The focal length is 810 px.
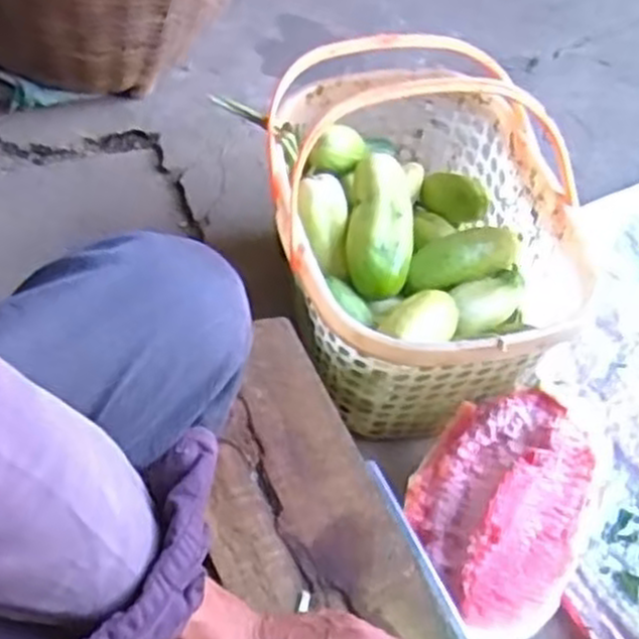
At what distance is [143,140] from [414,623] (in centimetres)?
83.2

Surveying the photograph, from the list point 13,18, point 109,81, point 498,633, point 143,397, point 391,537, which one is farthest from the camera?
point 109,81

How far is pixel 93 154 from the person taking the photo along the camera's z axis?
46.02 inches

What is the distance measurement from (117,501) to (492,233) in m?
0.667

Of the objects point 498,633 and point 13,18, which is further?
point 13,18

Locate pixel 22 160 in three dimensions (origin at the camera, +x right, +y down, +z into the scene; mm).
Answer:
(-430, -230, 1141)

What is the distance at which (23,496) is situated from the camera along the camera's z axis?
12.91 inches

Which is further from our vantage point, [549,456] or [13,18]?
[13,18]

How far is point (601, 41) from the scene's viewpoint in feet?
4.864

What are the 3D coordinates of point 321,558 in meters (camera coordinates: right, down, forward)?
(0.001, 0.180, 0.611)

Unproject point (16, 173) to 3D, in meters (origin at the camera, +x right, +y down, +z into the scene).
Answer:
(-0.435, -0.209, 1.131)

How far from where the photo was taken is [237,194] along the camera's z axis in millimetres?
1116

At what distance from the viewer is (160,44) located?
110.3 centimetres

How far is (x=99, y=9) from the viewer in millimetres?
993

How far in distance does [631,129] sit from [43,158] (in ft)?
3.024

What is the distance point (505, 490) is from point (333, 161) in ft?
1.331

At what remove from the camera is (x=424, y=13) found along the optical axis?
4.889ft

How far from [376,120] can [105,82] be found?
16.71 inches

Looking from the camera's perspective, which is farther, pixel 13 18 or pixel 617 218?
pixel 617 218

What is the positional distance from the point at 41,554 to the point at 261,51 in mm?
1178

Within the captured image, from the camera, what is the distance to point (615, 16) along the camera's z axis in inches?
61.80

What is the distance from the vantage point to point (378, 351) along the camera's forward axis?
739mm

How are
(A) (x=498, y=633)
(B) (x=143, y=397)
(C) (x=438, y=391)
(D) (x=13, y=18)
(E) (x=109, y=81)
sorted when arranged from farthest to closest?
1. (E) (x=109, y=81)
2. (D) (x=13, y=18)
3. (C) (x=438, y=391)
4. (A) (x=498, y=633)
5. (B) (x=143, y=397)
